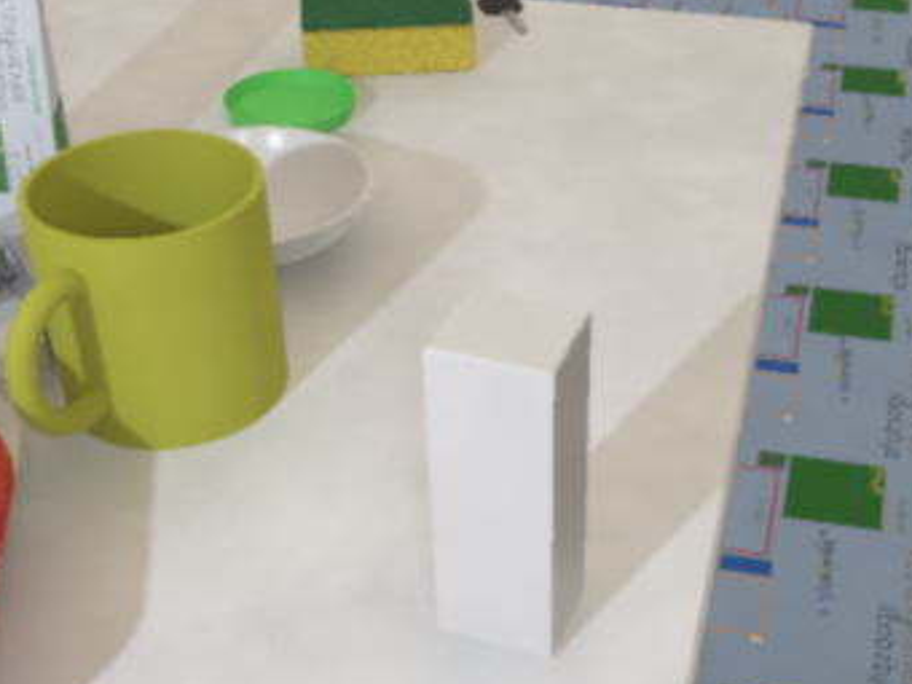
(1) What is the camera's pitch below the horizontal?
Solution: 34 degrees
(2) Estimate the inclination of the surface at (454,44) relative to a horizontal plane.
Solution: 89 degrees
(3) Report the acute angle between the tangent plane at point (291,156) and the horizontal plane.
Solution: 54 degrees
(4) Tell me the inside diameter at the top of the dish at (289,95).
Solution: 0.064 meters
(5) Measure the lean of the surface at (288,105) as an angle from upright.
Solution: 90 degrees
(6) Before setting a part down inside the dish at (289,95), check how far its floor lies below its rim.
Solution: 0.008 meters
